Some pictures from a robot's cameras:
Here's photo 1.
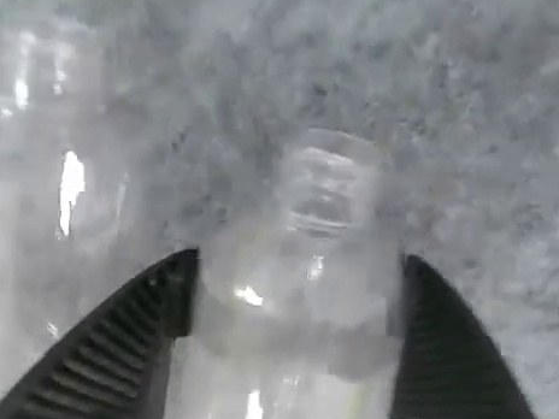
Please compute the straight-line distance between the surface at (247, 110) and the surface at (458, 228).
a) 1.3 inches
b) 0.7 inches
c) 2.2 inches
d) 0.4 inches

c

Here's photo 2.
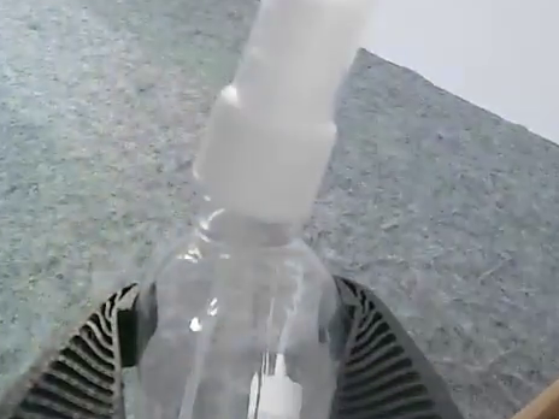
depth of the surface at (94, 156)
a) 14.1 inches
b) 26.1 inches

a

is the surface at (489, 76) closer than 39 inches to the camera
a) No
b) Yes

b

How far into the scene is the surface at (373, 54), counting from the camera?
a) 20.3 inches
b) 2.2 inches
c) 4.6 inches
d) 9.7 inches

a

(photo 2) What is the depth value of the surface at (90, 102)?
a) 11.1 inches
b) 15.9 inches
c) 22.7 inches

b

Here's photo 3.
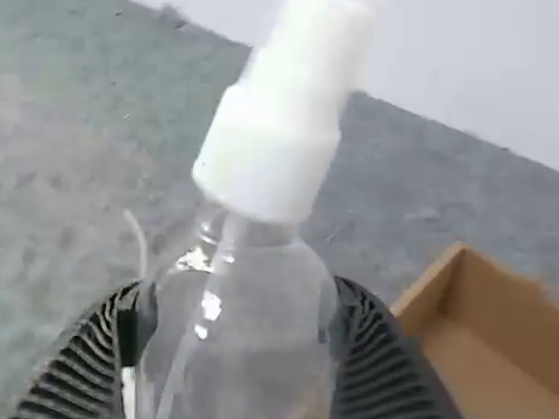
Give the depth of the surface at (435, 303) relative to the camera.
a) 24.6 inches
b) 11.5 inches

b

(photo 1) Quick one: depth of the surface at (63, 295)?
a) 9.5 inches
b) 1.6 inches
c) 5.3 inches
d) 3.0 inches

c

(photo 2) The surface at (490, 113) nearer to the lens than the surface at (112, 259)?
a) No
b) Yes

a

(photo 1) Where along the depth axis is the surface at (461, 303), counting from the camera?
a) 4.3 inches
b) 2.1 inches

a

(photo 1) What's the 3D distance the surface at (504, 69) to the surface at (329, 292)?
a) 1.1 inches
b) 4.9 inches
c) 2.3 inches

c

